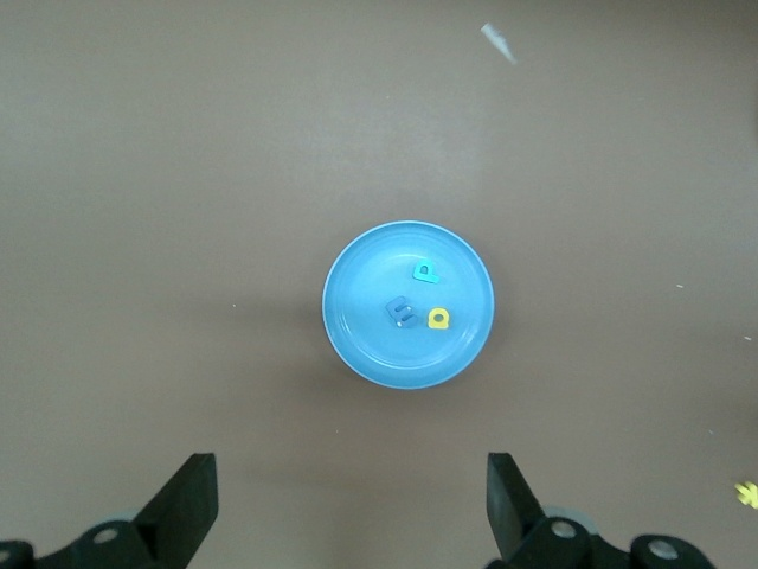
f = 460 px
Operator: I'd like to know the width of the blue plate. Use cm. Answer in a sentence.
Robot: That'd be about 19.8 centimetres.
Operator: I'd like the distance from the camera to the blue plate. Use cm. Answer in a sentence.
Robot: That's 54.9 centimetres.
